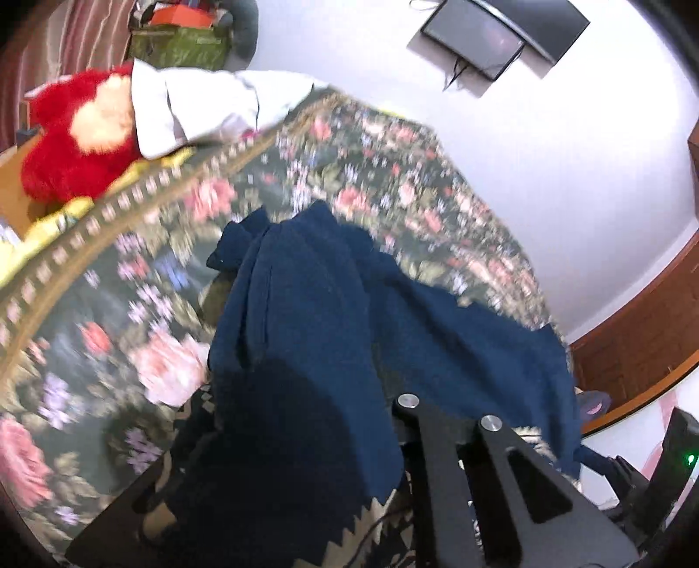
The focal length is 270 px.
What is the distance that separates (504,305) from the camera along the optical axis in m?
0.310

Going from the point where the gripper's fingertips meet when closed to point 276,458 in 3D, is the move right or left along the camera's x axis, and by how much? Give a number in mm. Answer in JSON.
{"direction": "left", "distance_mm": 17}

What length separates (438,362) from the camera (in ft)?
0.614

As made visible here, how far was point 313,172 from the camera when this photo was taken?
0.355 metres

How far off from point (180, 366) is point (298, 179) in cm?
27.4

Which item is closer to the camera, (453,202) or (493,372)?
(493,372)

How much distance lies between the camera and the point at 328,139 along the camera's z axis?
0.399 meters

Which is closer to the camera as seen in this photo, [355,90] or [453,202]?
[453,202]

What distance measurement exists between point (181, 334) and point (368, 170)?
1.230 ft

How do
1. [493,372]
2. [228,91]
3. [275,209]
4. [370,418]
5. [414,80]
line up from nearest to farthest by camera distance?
[370,418] < [493,372] < [275,209] < [228,91] < [414,80]

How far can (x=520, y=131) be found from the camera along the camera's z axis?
3.229 ft

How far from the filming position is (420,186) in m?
0.486

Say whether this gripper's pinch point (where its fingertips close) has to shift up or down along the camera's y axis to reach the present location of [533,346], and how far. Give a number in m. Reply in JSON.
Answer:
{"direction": "down", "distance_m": 0.038}

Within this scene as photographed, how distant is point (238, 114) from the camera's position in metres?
0.350

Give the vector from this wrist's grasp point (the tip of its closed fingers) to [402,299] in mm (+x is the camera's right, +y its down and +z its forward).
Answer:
(42, -20, 79)

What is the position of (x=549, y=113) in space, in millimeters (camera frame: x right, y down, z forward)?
(991, -831, 852)

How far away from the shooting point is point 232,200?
239 mm

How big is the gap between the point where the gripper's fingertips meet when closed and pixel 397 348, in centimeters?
5.7

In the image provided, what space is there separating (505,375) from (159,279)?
29.6 cm

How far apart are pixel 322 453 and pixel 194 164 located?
314 millimetres

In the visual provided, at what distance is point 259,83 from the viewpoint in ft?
1.404

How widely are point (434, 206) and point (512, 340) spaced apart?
336 millimetres

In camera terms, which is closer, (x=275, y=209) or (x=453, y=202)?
(x=275, y=209)

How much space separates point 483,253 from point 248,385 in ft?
1.584

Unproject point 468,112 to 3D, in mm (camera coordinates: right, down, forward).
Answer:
(571, -812, 1012)

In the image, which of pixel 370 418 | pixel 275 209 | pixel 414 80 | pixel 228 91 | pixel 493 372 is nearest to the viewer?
pixel 370 418

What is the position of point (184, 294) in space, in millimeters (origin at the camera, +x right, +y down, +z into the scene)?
(-124, 10, 173)
